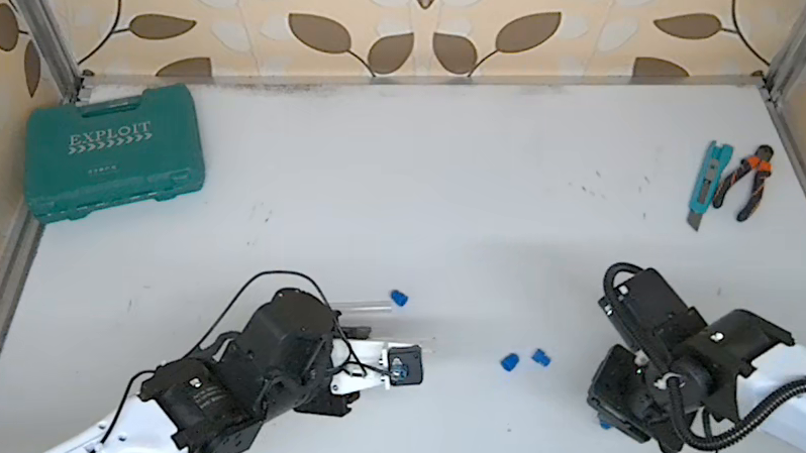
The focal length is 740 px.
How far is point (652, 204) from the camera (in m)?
1.083
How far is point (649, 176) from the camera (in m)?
1.110
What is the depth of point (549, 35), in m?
1.197
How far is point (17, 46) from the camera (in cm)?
112.6
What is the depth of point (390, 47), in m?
1.217
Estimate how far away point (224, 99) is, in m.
1.218
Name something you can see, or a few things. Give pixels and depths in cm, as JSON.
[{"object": "green plastic tool case", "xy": [92, 154], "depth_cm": 107.4}]
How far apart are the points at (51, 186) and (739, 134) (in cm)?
103.0
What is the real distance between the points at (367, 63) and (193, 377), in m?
0.741
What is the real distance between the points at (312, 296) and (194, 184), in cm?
48.7
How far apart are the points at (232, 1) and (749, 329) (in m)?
0.841
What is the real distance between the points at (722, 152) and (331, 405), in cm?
73.7
